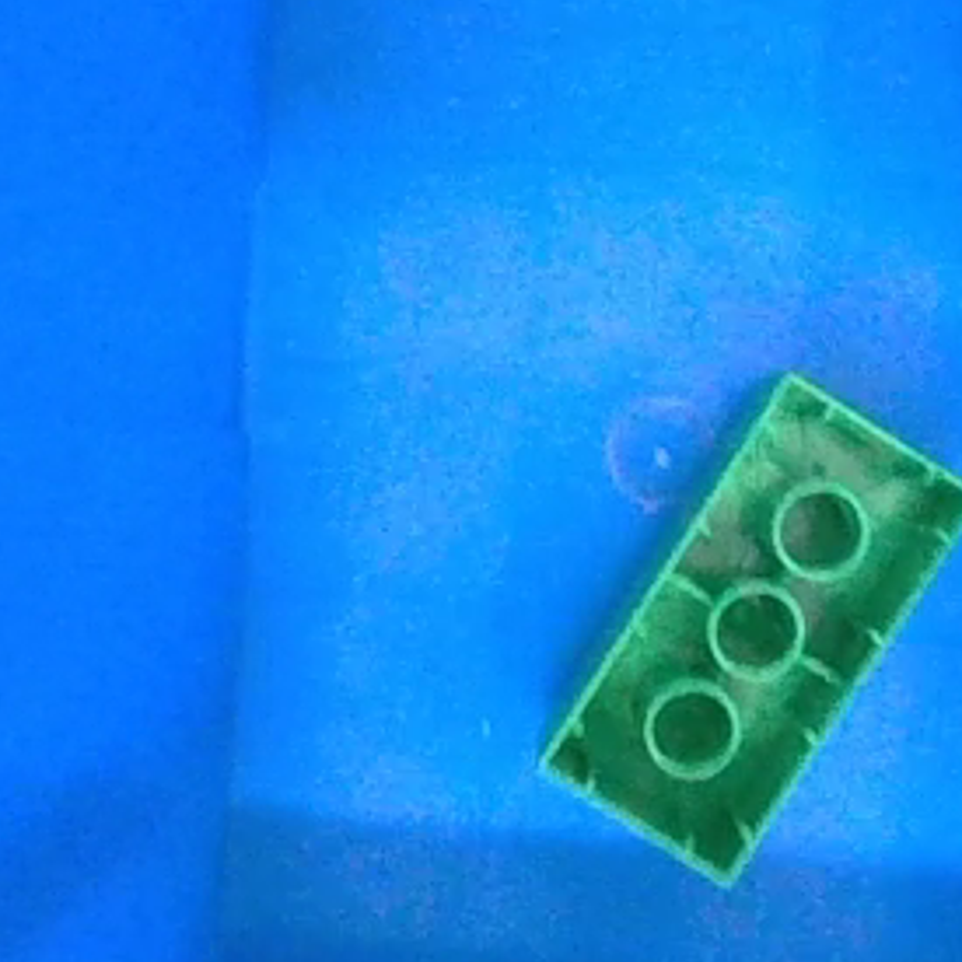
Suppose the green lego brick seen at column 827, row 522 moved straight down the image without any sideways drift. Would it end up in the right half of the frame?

yes

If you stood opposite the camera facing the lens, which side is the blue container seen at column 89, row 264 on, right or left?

right

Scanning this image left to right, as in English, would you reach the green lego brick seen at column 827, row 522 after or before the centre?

after

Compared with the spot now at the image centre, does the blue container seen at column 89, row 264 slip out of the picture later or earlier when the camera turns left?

later

